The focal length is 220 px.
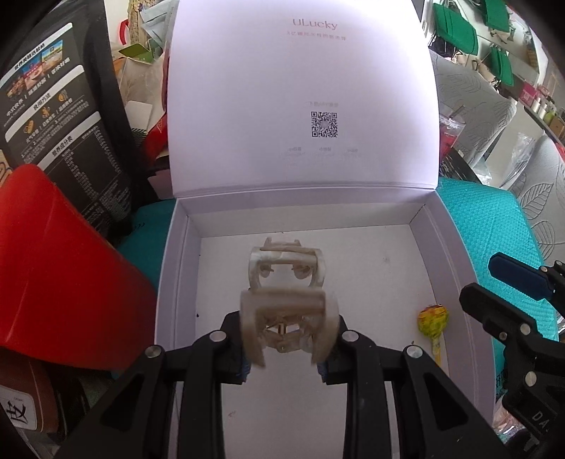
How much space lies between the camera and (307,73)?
117mm

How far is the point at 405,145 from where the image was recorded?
139 mm

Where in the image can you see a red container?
(59, 268)

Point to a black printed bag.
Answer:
[59, 117]

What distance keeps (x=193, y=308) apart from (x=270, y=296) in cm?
10.0

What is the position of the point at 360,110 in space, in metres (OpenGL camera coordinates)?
(0.056, 0.092, -0.128)

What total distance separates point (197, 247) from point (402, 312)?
18.3 centimetres

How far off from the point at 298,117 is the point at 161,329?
156mm

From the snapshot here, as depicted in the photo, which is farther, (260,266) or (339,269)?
(339,269)

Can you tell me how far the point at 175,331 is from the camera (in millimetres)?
115

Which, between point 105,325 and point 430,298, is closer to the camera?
point 105,325

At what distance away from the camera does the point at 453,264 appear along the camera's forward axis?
5.44 inches

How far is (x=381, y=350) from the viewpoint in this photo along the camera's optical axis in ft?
0.231

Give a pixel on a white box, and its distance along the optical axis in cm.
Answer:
[178, 254], 13.6 cm

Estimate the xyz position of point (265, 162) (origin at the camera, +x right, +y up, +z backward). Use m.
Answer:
(-0.011, 0.052, -0.140)

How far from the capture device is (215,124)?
12.7 cm

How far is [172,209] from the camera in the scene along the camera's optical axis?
0.698 feet

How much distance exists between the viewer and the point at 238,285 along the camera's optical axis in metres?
0.167

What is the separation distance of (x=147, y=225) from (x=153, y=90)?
0.468 feet

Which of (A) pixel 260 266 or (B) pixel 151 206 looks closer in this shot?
(A) pixel 260 266
